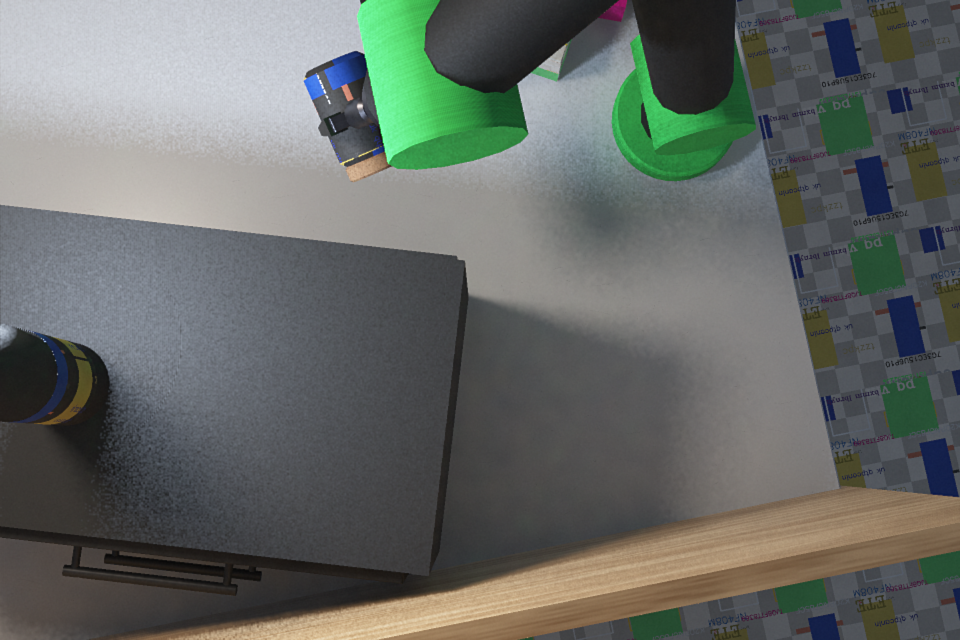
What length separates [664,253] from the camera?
154.2 centimetres

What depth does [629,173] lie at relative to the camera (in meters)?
1.551

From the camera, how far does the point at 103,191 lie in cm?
155.1

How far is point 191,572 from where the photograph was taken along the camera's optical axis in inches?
56.22

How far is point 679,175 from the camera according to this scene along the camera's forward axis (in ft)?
4.982

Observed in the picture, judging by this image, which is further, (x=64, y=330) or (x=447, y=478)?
(x=447, y=478)

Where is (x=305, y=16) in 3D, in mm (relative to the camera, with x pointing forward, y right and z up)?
(1570, -203, 353)

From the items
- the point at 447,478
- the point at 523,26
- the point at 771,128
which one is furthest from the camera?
the point at 771,128

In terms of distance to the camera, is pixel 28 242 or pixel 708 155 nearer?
pixel 28 242

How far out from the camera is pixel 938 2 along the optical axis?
2.350m

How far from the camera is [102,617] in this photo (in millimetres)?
1505

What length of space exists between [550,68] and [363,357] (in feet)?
1.529

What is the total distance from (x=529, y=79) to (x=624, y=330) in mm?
311

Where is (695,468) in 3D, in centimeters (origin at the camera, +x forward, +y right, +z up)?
(151.9, 24.3, -16.7)

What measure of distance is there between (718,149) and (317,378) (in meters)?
0.563

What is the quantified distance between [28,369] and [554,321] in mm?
664

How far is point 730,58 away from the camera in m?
1.230
